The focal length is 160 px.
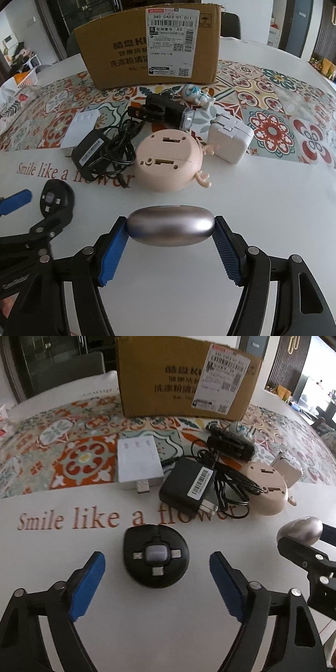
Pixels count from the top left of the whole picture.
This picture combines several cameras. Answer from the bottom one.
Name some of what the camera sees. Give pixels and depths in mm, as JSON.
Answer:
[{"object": "patterned runner", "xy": [76, 449], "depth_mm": 205}, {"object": "white flat hub", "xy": [138, 461], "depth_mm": 176}, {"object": "black round adapter puck", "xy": [156, 559], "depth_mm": 115}]

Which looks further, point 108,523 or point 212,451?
point 212,451

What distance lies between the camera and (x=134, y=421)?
24.3cm

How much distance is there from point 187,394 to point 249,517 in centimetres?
21.0

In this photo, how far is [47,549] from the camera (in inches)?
5.18

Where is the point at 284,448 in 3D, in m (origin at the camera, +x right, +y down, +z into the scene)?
(0.255, -0.122, 0.262)

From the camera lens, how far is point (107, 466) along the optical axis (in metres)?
0.190

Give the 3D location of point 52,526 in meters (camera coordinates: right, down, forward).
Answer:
(-0.131, 0.024, 0.145)

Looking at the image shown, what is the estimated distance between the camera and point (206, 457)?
19.1 centimetres

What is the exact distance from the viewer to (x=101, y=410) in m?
0.269

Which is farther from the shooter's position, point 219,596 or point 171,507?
point 171,507

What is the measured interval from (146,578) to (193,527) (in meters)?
0.072

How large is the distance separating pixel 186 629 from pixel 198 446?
0.748ft

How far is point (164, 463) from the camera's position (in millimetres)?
194

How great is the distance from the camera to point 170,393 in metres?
0.213

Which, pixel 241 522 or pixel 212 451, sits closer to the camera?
pixel 241 522

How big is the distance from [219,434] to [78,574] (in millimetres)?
224

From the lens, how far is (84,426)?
23.7 cm
